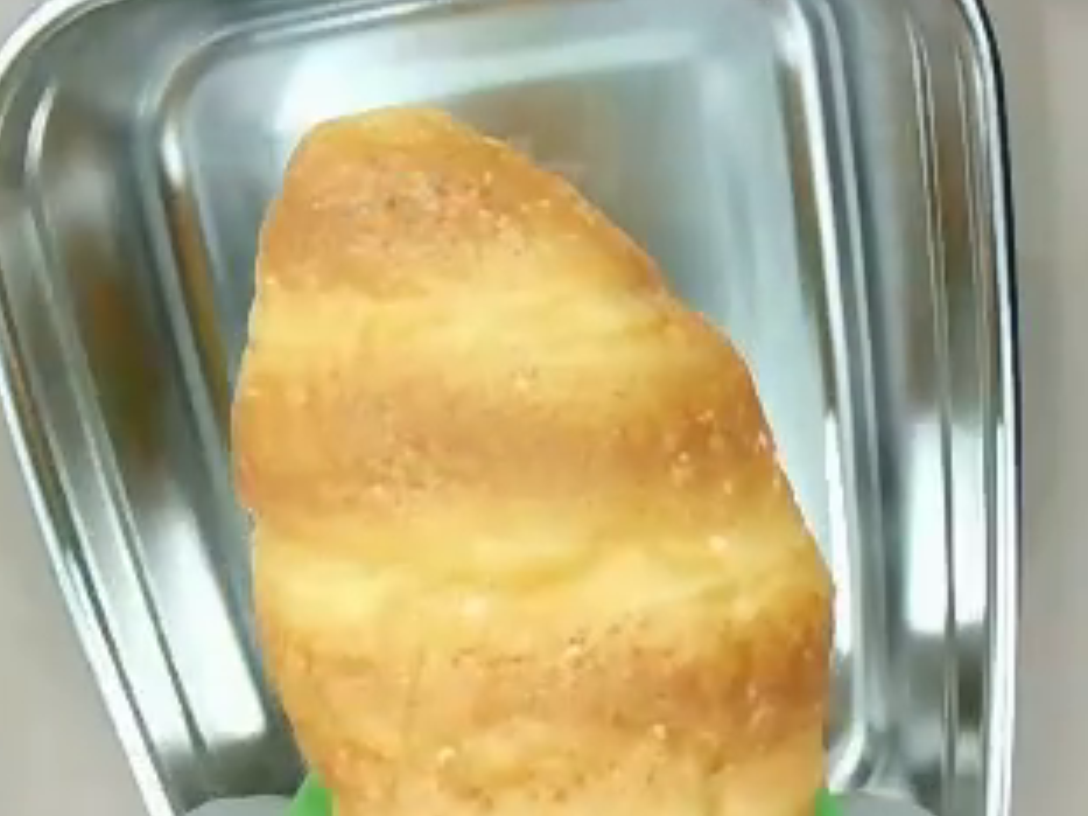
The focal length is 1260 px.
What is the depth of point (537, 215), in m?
0.100
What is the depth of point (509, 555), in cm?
9.4
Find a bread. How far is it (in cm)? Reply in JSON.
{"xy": [533, 625], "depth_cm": 9.3}
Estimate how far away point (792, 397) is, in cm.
20.8
